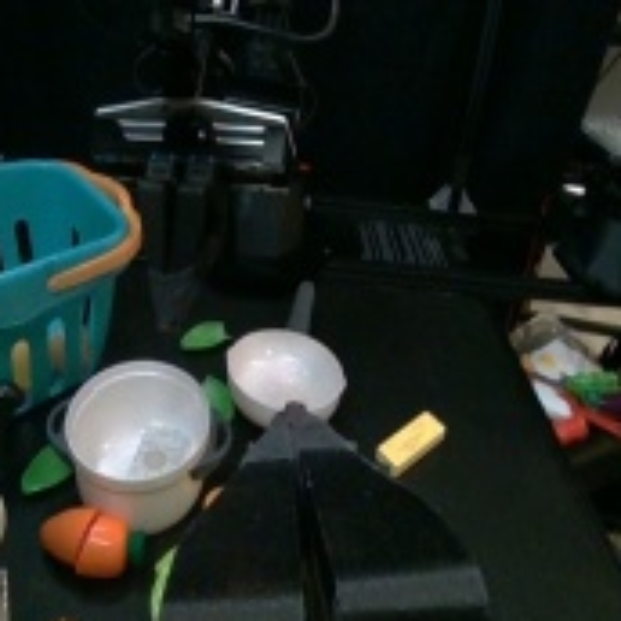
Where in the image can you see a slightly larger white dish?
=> (139,435)
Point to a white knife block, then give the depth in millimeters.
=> I can't find the white knife block in this picture.
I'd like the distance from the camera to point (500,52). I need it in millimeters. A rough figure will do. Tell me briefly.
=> 899 mm, roughly.
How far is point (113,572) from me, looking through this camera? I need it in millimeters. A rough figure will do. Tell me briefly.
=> Estimated at 385 mm.
